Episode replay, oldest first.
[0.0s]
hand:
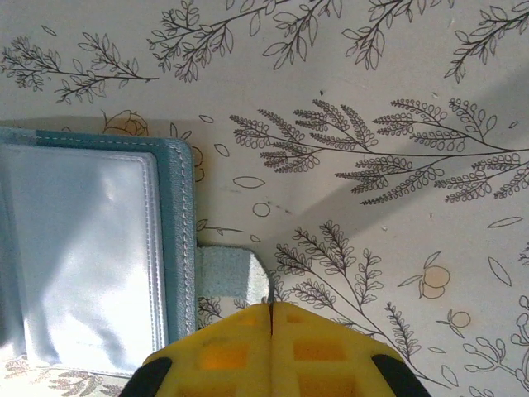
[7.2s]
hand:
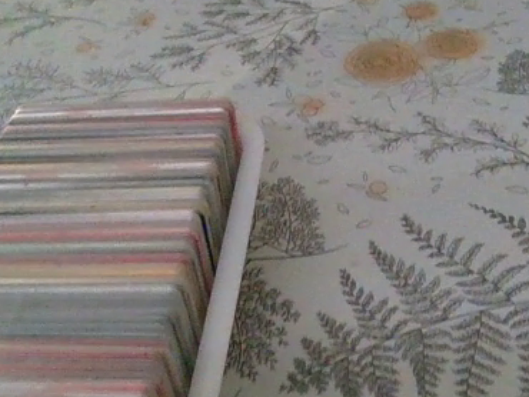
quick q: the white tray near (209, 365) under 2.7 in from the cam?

No.

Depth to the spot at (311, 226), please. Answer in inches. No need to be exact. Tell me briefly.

9 in from the camera.

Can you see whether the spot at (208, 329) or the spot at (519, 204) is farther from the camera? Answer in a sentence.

The spot at (519, 204) sits farther back.

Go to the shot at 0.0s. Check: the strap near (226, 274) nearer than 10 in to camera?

Yes.

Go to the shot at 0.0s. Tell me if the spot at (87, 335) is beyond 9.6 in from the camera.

No.

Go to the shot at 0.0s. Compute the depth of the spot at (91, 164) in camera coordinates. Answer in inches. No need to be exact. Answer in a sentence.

It's about 4 in away.

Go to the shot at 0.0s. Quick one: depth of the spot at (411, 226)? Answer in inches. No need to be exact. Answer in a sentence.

It's about 5 in away.

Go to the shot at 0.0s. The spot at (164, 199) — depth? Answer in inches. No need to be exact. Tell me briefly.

Roughly 4 in.

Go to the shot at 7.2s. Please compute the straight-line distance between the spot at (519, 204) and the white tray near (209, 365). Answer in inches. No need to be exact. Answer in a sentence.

It's about 6 in.

